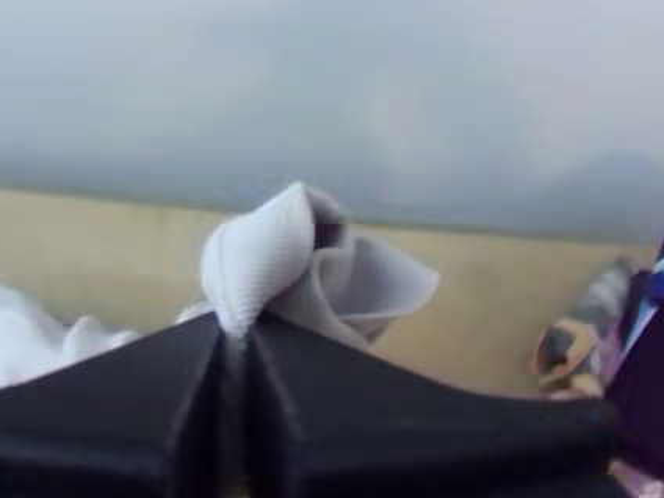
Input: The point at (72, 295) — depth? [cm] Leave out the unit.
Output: 44.1
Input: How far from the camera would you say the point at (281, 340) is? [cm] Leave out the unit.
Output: 8.2
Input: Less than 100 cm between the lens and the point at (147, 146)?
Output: Yes.
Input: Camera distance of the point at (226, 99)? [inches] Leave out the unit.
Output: 17.2
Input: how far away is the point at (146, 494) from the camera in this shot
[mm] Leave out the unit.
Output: 38
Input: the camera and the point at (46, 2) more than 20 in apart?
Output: No.
